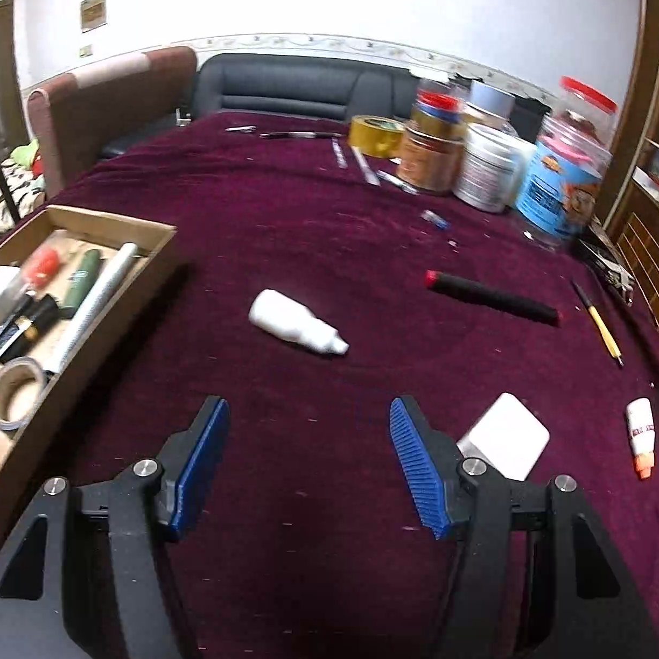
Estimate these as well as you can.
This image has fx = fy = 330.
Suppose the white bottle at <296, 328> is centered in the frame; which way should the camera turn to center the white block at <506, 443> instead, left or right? Right.
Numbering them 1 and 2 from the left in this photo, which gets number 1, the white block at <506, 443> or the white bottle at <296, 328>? The white bottle.
